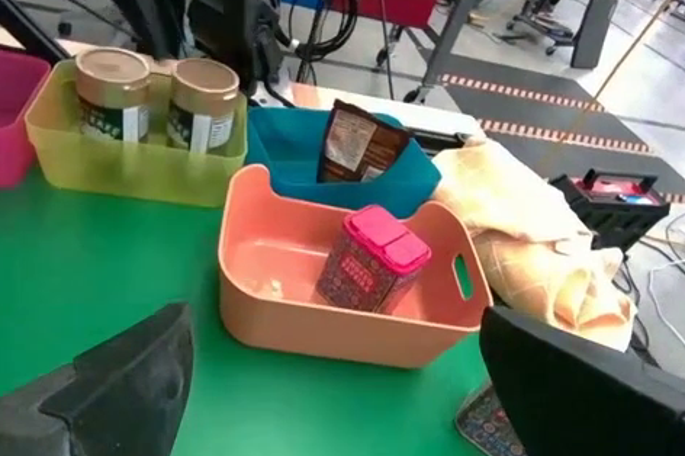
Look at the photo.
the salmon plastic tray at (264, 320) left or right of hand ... Left.
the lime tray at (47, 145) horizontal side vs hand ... Left.
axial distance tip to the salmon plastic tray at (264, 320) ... 18.6 cm.
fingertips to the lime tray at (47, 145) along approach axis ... 29.8 cm.
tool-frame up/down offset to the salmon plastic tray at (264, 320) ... 10.7 cm down.
